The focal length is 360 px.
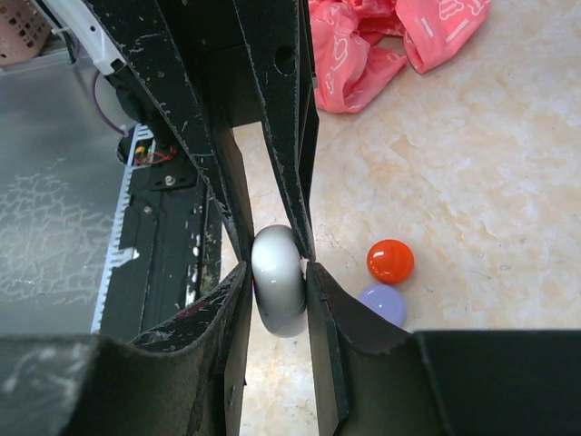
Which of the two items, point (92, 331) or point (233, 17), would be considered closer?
point (233, 17)

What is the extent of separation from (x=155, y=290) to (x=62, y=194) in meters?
0.242

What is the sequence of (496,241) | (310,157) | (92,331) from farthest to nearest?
(92,331) > (496,241) > (310,157)

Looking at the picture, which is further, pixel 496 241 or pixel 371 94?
pixel 371 94

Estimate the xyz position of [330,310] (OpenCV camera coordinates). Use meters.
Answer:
(0.011, 0.023, 0.094)

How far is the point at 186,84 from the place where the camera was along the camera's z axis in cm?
12.0

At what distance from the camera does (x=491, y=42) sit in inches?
20.37

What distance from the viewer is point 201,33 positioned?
0.426ft

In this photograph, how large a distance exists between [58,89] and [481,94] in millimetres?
725

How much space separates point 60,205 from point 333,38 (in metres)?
0.452

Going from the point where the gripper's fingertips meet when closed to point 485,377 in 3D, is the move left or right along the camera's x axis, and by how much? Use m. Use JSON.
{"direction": "right", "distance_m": 0.021}

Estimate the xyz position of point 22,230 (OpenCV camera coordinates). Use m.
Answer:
(-0.390, 0.013, 0.511)

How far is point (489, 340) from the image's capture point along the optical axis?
0.034 meters

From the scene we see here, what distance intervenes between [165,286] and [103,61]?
0.868 ft

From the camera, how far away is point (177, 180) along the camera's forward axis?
493 millimetres

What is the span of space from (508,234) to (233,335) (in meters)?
0.384

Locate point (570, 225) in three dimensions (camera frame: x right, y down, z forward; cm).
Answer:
(29.7, 0.5, 37.3)

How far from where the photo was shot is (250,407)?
0.350 metres

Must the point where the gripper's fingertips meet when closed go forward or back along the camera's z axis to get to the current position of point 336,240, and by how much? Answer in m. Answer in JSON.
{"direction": "forward", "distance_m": 0.268}

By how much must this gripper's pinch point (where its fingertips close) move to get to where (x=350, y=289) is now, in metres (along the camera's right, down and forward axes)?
(0.069, 0.054, 0.237)

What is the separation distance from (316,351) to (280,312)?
0.032 meters

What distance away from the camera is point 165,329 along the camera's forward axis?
8.0 cm

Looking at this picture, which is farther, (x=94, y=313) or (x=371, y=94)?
(x=371, y=94)

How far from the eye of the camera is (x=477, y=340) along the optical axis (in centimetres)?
3.4

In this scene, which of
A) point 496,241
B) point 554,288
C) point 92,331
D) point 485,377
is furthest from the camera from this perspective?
point 92,331

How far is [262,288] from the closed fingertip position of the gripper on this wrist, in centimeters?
1.5

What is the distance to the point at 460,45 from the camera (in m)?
0.496
